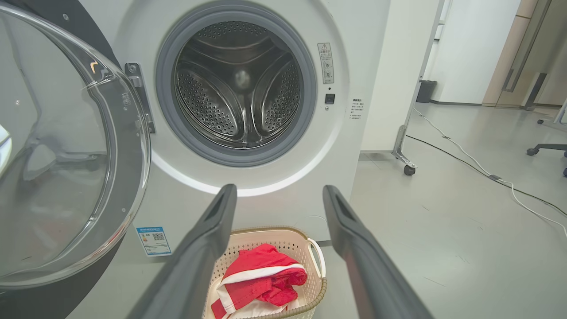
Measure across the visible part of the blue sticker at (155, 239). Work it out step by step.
Real size: about 6.5 cm
Endpoints: (142, 244), (165, 236)
Apparent size = sqrt((165 - 142)^2 + (244 - 236)^2) = 24 px
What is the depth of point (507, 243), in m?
0.697
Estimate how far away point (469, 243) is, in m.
0.702
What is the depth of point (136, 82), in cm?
38.2
